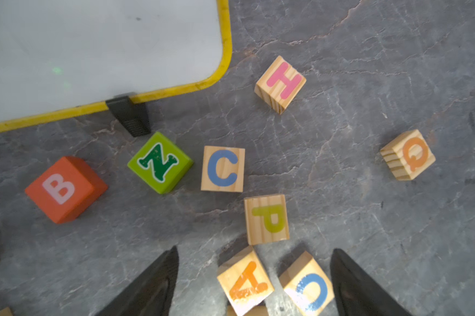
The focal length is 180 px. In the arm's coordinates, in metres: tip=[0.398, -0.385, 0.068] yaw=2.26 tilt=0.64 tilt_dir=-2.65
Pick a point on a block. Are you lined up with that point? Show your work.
Block: pixel (247, 281)
Spot straight below the gripper: (239, 237)
Error right in the image ~ 0.004 m
Error up in the image ~ -0.024 m
Image right, in the arm's axes = (cos(yaw), sin(yaw)) = (cos(2.26), sin(2.26)) = (-0.636, 0.772)
Image up, in the arm's axes = (-sin(yaw), cos(yaw)) = (-0.772, -0.636)
Move = error right * image right + error up * image up = 0.004 * (-0.636, 0.772) + (-0.024) * (-0.772, -0.636) = (0.016, 0.018) m
Target = tip + move = (0.398, -0.385) + (0.016, 0.018) = (0.414, -0.367) m
Distance to move = sqrt(0.016**2 + 0.018**2) = 0.024 m
Lined up (within 0.02 m)? 0.024 >= 0.02, so no
